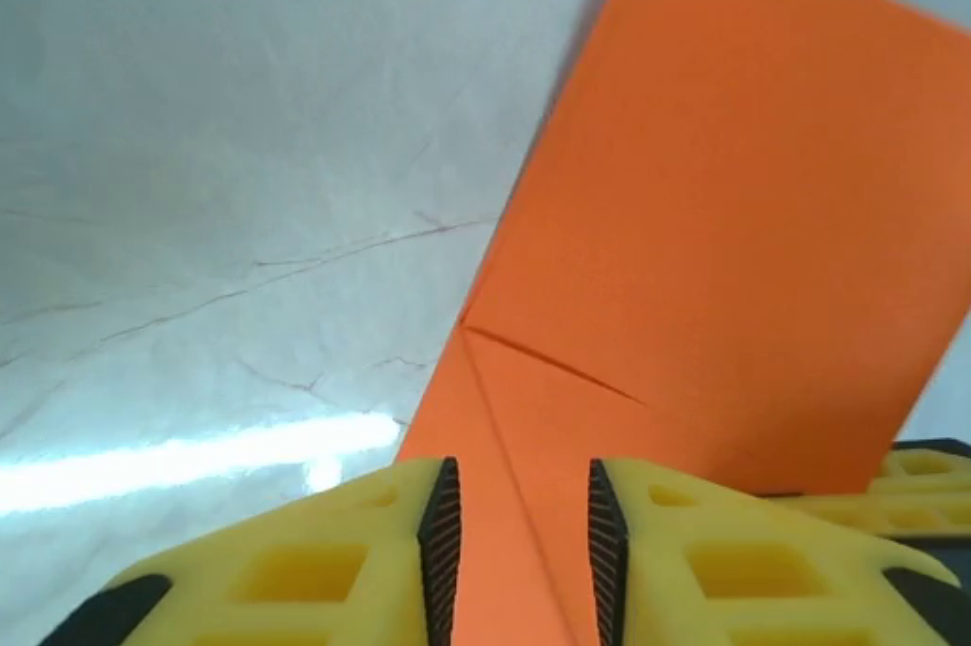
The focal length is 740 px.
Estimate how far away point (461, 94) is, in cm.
14.4
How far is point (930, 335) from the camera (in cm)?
15.2
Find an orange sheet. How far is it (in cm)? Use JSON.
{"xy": [784, 171], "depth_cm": 15.1}
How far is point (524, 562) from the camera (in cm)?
16.4
